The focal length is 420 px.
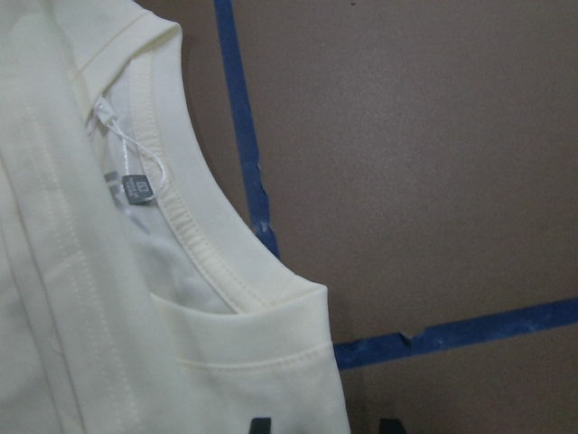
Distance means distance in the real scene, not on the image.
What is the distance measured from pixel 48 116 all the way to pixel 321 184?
0.142 metres

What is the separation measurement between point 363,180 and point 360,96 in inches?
1.93

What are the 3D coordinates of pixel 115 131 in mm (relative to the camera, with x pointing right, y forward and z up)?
(-88, 211, 42)

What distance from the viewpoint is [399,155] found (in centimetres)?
20.1

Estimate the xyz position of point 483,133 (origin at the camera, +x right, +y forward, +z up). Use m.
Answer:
(0.095, 0.204, 0.040)

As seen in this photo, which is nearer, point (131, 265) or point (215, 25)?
point (131, 265)

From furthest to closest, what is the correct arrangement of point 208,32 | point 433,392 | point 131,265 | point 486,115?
point 208,32 → point 486,115 → point 131,265 → point 433,392

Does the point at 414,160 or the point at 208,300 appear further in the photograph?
the point at 414,160

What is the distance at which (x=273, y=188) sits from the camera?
0.195 metres

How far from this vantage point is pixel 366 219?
18.7 cm

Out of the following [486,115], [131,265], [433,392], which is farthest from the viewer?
[486,115]

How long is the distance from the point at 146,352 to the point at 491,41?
232 mm

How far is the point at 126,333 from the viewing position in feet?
0.563

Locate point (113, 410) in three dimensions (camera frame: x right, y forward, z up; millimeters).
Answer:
(-67, 158, -74)

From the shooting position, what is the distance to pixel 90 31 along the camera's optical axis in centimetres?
23.8

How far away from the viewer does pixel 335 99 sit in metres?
0.215

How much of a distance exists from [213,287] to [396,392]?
0.277 ft

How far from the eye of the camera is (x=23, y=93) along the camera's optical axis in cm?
21.8

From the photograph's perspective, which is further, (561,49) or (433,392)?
(561,49)

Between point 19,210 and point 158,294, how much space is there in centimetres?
8.2

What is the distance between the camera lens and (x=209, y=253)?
0.183 m

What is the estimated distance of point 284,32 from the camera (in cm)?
23.3

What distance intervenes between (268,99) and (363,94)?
0.049 m
